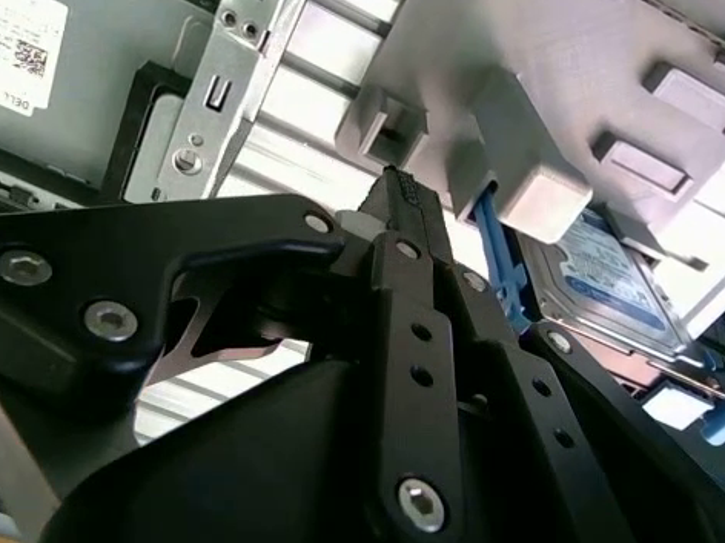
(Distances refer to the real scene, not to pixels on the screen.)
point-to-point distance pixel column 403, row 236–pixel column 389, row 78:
24.0 centimetres
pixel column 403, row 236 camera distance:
12.8 centimetres
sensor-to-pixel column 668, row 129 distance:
35.1 centimetres
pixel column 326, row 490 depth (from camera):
7.3 centimetres
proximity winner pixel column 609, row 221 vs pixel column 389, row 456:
Pixel column 389, row 456
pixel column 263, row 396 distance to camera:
8.2 centimetres
